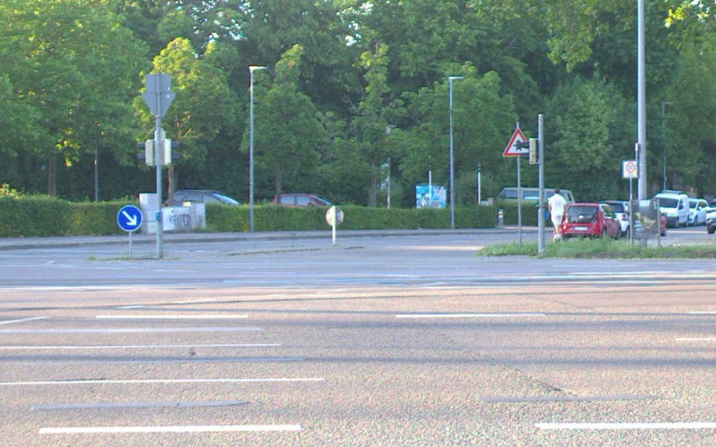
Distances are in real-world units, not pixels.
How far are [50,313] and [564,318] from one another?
5.15 metres

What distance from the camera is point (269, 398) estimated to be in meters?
15.2

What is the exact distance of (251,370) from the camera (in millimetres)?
17324

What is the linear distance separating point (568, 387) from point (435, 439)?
310 centimetres

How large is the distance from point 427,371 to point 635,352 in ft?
7.76

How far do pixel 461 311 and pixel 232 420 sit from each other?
353 inches

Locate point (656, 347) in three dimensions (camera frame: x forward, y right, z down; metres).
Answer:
(19.09, 2.57, 1.06)

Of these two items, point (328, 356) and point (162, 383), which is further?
point (328, 356)

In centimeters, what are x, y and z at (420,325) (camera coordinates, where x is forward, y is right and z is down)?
(2134, 60, 97)

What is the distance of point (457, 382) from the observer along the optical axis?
1642 cm

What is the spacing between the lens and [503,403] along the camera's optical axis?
15078 mm

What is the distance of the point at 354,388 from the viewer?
15913 mm

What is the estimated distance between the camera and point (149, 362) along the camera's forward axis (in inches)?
698

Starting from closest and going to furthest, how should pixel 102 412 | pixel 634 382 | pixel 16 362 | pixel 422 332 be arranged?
1. pixel 102 412
2. pixel 634 382
3. pixel 16 362
4. pixel 422 332

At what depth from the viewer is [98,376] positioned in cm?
1687

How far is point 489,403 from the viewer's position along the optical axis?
15.1 meters

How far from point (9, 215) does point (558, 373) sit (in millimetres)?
56134

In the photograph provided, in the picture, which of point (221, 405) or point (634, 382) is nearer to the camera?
point (221, 405)

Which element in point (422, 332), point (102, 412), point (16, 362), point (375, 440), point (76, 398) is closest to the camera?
point (375, 440)

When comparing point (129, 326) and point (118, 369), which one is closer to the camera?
point (118, 369)

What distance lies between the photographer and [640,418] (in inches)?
565

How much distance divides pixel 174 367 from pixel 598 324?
5.58 meters

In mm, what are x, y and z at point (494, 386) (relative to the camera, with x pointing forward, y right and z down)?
(16167, 998, 1182)
